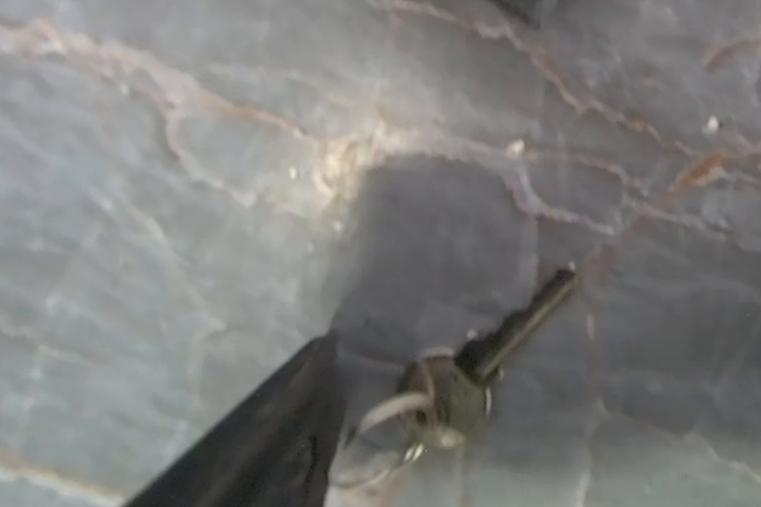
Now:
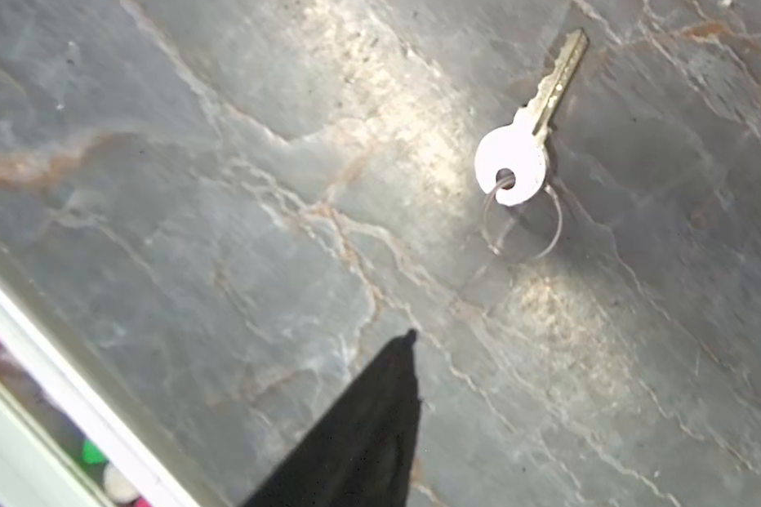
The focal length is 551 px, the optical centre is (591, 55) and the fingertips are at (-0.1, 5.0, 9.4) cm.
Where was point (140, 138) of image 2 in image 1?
out of view
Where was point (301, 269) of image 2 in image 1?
out of view
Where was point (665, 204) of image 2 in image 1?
[745, 377]
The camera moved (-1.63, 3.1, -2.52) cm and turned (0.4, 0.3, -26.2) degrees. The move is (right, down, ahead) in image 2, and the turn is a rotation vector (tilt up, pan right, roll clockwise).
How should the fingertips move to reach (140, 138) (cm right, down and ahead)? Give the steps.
In image 1: out of view, so can't triangulate
Estimated depth ≈ 12.5 cm
Right of the camera = (x − centre x) × depth ÷ focal length = (140 − 591) × 12.5 ÷ 551 = -10.2 cm
Down from the camera = (y − centre y) × depth ÷ focal length = (138 − 55) × 12.5 ÷ 551 = 1.9 cm
From the fingertips = (right, down, depth) − fingertips = (-10.2, 1.9, 12.5) − (-0.1, 5.0, 9.4) = (-10.1, -3.1, 3.1) cm
If I closed now, would that point be between the fingertips? no
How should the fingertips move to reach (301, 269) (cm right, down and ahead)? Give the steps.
In image 1: out of view, so can't triangulate
Estimated depth ≈ 12.8 cm
Right of the camera ≈ -6.8 cm
Down from the camera ≈ 4.7 cm
From the fingertips = (right, down, depth) − fingertips = (-6.8, 4.7, 12.8) − (-0.1, 5.0, 9.4) = (-6.7, -0.3, 3.4) cm
If I closed now, would that point be between the fingertips? no
